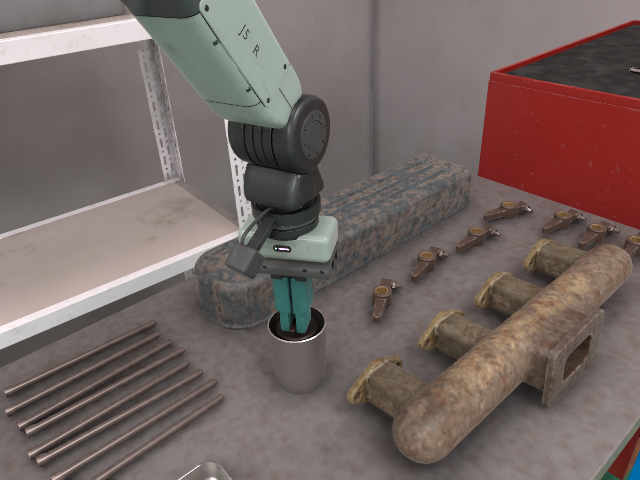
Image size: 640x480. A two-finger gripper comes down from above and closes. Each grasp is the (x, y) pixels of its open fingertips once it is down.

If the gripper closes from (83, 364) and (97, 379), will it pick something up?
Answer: Yes

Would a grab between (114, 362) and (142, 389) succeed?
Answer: No

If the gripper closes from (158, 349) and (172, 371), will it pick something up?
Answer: No

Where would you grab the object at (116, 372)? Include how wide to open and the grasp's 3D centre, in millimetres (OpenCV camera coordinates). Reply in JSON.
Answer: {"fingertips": [[98, 375], [115, 398]], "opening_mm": 52, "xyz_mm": [-260, 179, 671]}

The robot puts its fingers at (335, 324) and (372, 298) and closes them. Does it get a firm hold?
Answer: No

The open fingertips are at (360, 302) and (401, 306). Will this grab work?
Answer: Yes

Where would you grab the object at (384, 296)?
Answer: [[366, 309], [399, 308]]

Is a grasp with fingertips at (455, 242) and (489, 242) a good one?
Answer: Yes

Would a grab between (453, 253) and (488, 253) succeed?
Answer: No

